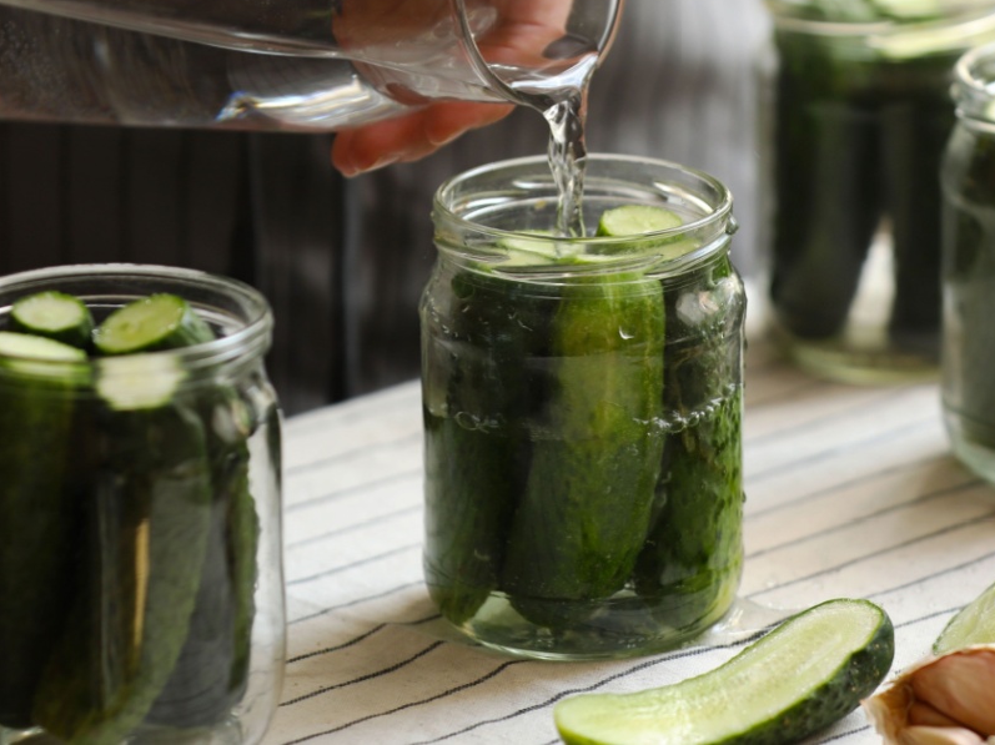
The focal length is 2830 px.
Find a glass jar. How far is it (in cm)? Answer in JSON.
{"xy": [584, 412], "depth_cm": 79.5}
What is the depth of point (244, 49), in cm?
85.7
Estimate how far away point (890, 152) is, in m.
1.030
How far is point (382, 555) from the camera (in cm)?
89.2
